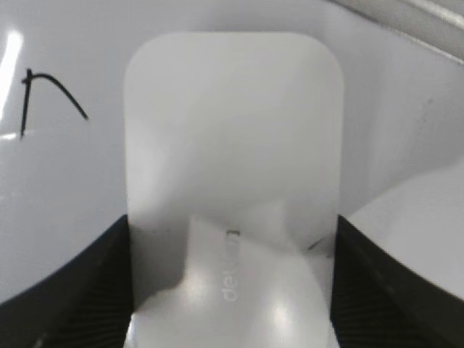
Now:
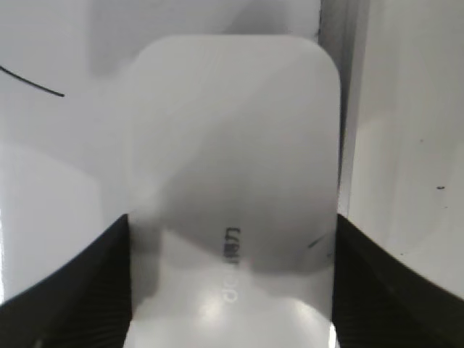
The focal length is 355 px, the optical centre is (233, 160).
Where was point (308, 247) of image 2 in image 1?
moved
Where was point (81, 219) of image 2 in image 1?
out of view
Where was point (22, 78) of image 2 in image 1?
out of view
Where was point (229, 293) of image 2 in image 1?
moved
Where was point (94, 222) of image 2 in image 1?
out of view
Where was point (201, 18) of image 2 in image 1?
out of view
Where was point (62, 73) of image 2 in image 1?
out of view
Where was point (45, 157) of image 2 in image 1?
out of view
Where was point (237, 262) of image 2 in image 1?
moved
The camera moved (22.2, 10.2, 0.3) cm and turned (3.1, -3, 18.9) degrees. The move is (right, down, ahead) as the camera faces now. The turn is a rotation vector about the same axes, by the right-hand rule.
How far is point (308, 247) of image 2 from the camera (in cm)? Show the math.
Match in image 1: it moved, so can't triangulate
Depth ≈ 10.6 cm
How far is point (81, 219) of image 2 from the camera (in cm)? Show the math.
Match in image 1: out of view, so can't triangulate
Depth ≈ 16.3 cm
